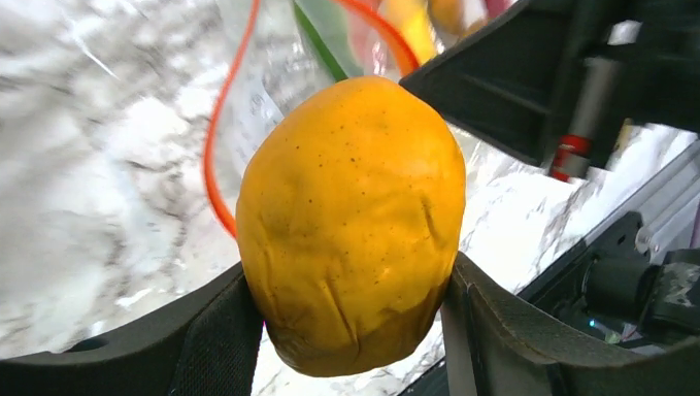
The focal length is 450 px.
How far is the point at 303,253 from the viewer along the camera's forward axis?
10.1 centimetres

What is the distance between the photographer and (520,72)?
175 mm

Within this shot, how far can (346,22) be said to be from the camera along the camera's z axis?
27.9 centimetres

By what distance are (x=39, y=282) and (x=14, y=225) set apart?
32 mm

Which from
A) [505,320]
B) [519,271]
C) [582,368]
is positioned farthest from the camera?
[519,271]

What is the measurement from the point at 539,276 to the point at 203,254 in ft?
1.021

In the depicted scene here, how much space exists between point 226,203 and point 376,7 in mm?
159

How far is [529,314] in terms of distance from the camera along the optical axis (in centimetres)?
8.9

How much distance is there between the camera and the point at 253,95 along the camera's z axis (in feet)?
0.934

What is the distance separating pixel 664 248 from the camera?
1.690 ft

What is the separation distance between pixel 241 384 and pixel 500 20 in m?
0.154

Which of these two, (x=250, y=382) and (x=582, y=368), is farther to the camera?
(x=250, y=382)

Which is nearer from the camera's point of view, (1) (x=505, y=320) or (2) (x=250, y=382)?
(1) (x=505, y=320)

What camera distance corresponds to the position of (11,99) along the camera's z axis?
231 millimetres

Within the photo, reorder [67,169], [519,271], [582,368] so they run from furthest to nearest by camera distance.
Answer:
[519,271], [67,169], [582,368]

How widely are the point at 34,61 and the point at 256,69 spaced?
0.113 metres

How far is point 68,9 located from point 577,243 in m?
0.454

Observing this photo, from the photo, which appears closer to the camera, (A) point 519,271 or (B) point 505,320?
(B) point 505,320

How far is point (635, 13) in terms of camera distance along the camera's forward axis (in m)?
0.132

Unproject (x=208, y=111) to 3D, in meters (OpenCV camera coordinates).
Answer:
(-0.084, -0.052, 0.273)

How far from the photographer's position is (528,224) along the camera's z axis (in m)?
0.407

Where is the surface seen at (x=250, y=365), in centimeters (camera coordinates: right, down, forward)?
(-2.6, 4.4, 11.8)

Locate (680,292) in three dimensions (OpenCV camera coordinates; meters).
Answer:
(0.269, 0.077, 0.343)
